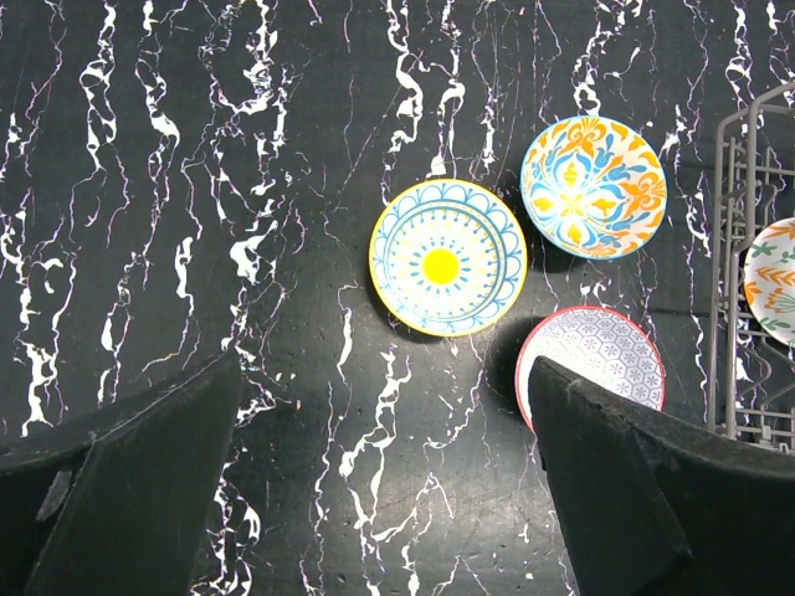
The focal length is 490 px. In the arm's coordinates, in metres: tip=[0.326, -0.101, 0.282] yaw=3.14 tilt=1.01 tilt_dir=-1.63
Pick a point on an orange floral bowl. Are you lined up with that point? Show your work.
Orange floral bowl: pixel (594, 186)
Spot straight below the gripper: (359, 367)
Gap right in the image ≈ 0.208 m
Gap up in the image ≈ 0.161 m
Image right, in the arm's axes = (cos(yaw), sin(yaw)) = (cos(3.14), sin(3.14)) = (-1.000, 0.002)
Image up, in the arm's axes = (-sin(yaw), cos(yaw)) = (-0.002, -1.000)
Move = gap right × image right + gap up × image up = 0.208 × (-1.000, 0.002) + 0.161 × (-0.002, -1.000) = (-0.208, -0.161) m
Goal = tip + move = (0.326, -0.101) + (-0.208, -0.161) = (0.118, -0.262) m
Length of the move = √((-0.208)² + (-0.161)²) = 0.263 m
Lined up (within 0.02 m)? 0.263 ≥ 0.02, so no
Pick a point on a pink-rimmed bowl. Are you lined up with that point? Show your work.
Pink-rimmed bowl: pixel (589, 361)
Spot straight below the gripper: (359, 367)
Gap right in the image ≈ 0.185 m
Gap up in the image ≈ 0.005 m
Image right, in the arm's axes = (cos(yaw), sin(yaw)) = (cos(3.14), sin(3.14)) = (-1.000, 0.002)
Image up, in the arm's axes = (-sin(yaw), cos(yaw)) = (-0.002, -1.000)
Move = gap right × image right + gap up × image up = 0.185 × (-1.000, 0.002) + 0.005 × (-0.002, -1.000) = (-0.185, -0.005) m
Goal = tip + move = (0.326, -0.101) + (-0.185, -0.005) = (0.141, -0.106) m
Length of the move = √((-0.185)² + (-0.005)²) = 0.185 m
Lined up (within 0.02 m)? 0.185 ≥ 0.02, so no
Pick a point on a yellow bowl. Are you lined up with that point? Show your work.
Yellow bowl: pixel (446, 258)
Spot straight below the gripper: (359, 367)
Gap right in the image ≈ 0.073 m
Gap up in the image ≈ 0.092 m
Image right, in the arm's axes = (cos(yaw), sin(yaw)) = (cos(3.14), sin(3.14)) = (-1.000, 0.002)
Image up, in the arm's axes = (-sin(yaw), cos(yaw)) = (-0.002, -1.000)
Move = gap right × image right + gap up × image up = 0.073 × (-1.000, 0.002) + 0.092 × (-0.002, -1.000) = (-0.073, -0.092) m
Goal = tip + move = (0.326, -0.101) + (-0.073, -0.092) = (0.253, -0.193) m
Length of the move = √((-0.073)² + (-0.092)²) = 0.117 m
Lined up (within 0.02 m)? 0.117 ≥ 0.02, so no
